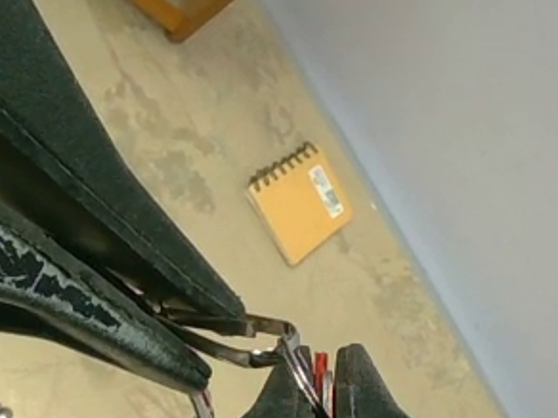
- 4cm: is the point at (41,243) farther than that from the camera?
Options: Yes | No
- Yes
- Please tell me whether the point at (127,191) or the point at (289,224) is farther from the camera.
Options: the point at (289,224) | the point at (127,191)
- the point at (289,224)
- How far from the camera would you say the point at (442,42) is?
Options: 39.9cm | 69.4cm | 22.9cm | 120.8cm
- 69.4cm
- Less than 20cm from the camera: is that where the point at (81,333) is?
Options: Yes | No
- Yes
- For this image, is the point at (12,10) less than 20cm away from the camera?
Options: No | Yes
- Yes
